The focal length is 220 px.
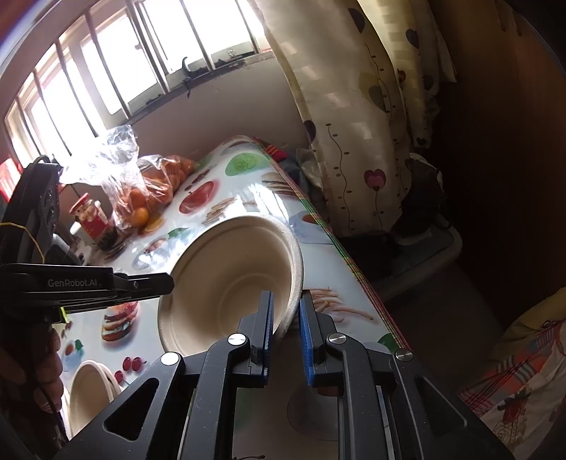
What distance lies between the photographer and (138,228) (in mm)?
393

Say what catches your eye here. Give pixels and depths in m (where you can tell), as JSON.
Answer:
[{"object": "patterned curtain", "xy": [357, 117], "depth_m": 0.308}, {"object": "red-lidded jar", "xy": [90, 216]}]

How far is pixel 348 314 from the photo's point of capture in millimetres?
154

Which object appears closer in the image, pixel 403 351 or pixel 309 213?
pixel 403 351

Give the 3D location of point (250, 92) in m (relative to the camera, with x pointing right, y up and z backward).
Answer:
(-0.090, 0.413, -0.502)

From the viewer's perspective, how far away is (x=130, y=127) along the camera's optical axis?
0.366 meters

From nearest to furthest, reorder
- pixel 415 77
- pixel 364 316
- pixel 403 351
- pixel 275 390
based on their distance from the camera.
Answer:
1. pixel 403 351
2. pixel 275 390
3. pixel 364 316
4. pixel 415 77

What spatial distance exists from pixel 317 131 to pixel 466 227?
60.1 centimetres

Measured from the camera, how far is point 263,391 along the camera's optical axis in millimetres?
134

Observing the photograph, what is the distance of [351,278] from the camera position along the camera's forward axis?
0.180 metres

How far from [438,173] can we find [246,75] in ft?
1.984

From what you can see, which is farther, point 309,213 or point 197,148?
point 197,148

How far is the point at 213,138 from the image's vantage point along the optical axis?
55.6 cm

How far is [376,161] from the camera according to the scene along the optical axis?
1.116ft

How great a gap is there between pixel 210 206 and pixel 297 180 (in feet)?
0.922

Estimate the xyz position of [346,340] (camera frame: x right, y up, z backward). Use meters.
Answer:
(0.025, -0.040, -0.077)

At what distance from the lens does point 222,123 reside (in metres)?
0.539

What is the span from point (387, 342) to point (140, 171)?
51.5 cm
